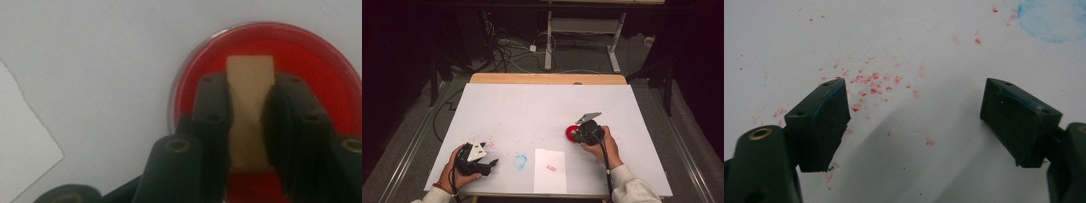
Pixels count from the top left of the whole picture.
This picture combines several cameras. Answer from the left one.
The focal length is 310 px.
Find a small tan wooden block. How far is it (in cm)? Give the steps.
Pixel: (250, 71)
Opposite edges: (250, 56), (250, 172)
Size in pixels = 172 - 56 = 116 px
Physical size ≈ 3.5 cm
Distance from the camera = focal length * physical size / size in pixels = 310 * 3.5 / 116 = 9.4 cm
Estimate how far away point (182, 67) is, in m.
0.138
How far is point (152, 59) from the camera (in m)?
0.139
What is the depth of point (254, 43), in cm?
12.9
